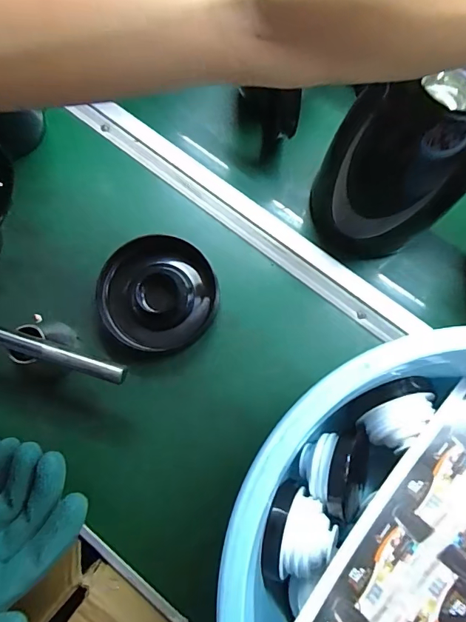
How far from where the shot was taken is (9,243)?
1.501ft

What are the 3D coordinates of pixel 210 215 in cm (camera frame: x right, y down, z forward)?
(-2.6, -10.8, 46.5)

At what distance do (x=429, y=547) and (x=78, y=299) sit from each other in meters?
0.395

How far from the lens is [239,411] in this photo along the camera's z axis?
449 millimetres

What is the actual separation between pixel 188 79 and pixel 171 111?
13.33 inches

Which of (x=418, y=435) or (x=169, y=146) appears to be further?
(x=169, y=146)

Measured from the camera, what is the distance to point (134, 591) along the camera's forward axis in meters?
0.391

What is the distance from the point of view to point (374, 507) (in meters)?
0.327

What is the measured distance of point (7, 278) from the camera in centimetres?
45.0

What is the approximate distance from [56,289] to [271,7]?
37.3 centimetres

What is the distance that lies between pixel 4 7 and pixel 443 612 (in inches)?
16.59

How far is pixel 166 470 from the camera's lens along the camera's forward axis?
0.438m

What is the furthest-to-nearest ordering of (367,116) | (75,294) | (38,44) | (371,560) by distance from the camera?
(75,294) > (367,116) > (371,560) > (38,44)

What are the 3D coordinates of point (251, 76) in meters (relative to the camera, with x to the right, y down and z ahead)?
(0.009, -0.115, 0.201)

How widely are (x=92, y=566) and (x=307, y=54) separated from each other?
1.432ft

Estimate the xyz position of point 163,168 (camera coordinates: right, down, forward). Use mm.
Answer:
(-81, -165, 473)

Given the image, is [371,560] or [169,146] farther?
[169,146]

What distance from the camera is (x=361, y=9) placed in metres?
0.175

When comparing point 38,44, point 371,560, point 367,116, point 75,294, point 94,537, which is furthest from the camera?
point 75,294

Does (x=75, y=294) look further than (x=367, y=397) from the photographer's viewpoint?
Yes

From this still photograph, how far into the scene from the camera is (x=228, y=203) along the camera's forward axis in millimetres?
462

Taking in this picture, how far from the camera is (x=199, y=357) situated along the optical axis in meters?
0.440

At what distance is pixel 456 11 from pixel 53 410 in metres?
0.442
